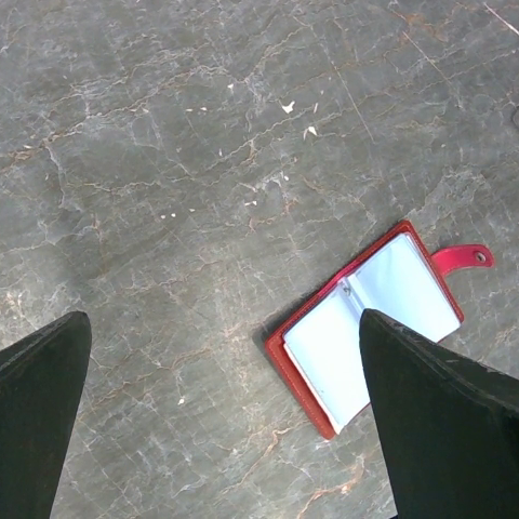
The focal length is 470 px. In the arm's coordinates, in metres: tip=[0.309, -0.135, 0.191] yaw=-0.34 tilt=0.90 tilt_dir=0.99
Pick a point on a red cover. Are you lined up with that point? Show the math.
Red cover: at (462, 256)
Where the gripper would land if it went straight down: (149, 283)
Offset right in the picture ≈ 0.264 m
Offset up in the picture ≈ 0.017 m
Picture right, in the arm's axes = (cos(yaw), sin(yaw)) = (cos(-0.34), sin(-0.34)) = (0.943, -0.333)
Picture up, in the arm's axes = (-sin(yaw), cos(yaw)) = (0.333, 0.943)
Move = offset right × picture right + offset up × picture up = 0.264 × (0.943, -0.333) + 0.017 × (0.333, 0.943) = (0.255, -0.072) m
Goal = tip + move = (0.309, -0.135) + (0.255, -0.072) = (0.564, -0.207) m
Distance to move = √(0.255² + (-0.072)²) = 0.265 m
Lined up (within 0.02 m)? 0.265 ≥ 0.02, so no
